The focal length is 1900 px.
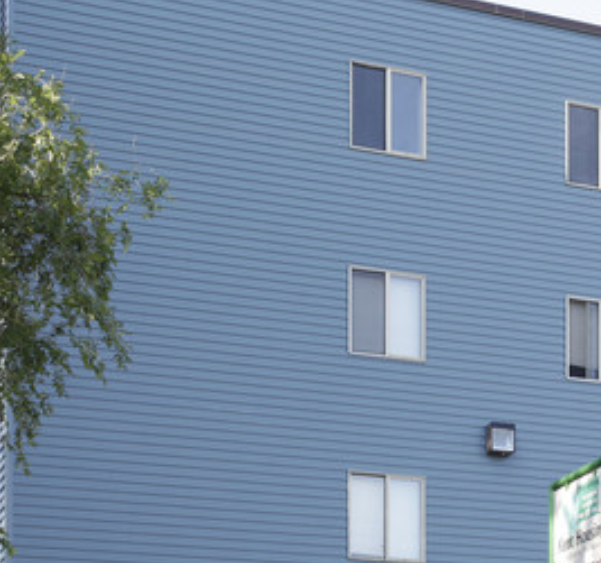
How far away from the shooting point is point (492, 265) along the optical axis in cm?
2763

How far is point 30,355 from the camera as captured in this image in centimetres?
1643

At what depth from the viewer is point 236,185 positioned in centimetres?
2619

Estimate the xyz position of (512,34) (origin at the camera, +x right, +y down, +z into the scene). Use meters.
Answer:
(3.16, -3.67, 28.39)

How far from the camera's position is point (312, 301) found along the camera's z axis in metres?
26.4

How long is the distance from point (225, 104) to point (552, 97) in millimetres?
5234

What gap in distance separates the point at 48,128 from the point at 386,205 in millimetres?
11279

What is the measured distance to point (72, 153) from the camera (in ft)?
53.4

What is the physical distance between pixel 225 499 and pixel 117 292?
3.09 metres

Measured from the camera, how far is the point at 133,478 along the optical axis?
24.8 meters

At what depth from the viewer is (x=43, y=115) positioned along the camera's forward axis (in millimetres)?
16284

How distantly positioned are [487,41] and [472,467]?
633 cm

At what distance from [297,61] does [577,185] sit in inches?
185

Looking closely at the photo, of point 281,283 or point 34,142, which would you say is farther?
point 281,283

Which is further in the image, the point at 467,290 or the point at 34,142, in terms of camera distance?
the point at 467,290

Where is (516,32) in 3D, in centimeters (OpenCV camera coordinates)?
(323, -371, 2842)

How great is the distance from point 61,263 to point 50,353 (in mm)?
972

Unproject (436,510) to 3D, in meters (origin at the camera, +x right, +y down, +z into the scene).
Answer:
(1.91, 3.22, 26.60)

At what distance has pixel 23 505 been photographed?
2423 centimetres

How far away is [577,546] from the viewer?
16311 millimetres

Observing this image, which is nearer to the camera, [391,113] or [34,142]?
[34,142]
